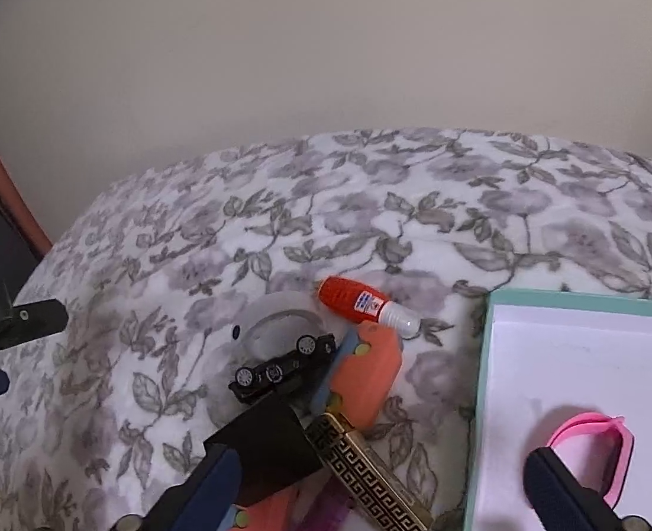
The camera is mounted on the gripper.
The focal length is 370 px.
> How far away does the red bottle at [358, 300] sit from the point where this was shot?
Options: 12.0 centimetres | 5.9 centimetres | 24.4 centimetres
24.4 centimetres
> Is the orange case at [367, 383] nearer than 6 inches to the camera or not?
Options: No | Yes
No
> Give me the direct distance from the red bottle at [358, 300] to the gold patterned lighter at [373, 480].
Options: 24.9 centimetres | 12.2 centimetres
12.2 centimetres
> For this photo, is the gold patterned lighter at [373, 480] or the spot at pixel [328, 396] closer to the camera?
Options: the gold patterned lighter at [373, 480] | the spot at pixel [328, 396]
the gold patterned lighter at [373, 480]
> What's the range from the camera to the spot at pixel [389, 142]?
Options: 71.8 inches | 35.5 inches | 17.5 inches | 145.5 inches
17.5 inches
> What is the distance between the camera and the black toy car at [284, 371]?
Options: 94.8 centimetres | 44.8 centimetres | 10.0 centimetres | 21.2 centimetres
21.2 centimetres
